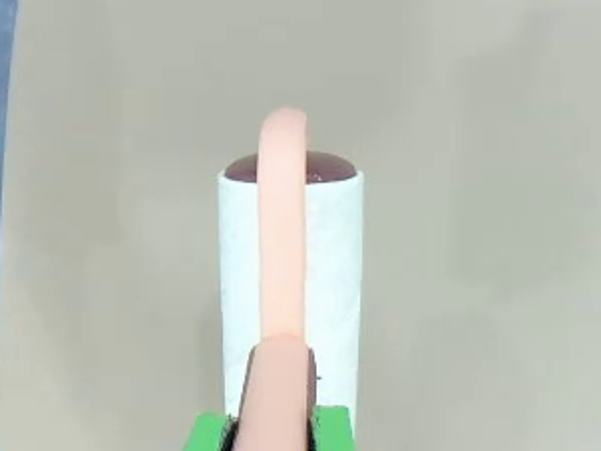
In this picture, how far from the camera is the table at (538, 70)?
Answer: The distance between the lens and the table at (538, 70) is 34.3cm.
In this picture, how far from the camera is the roller at (297, 259)?
Answer: The distance between the lens and the roller at (297, 259) is 17.6cm.
In this picture, how far from the camera is pixel (512, 140)?
Answer: The distance between the lens and pixel (512, 140) is 34.9cm.
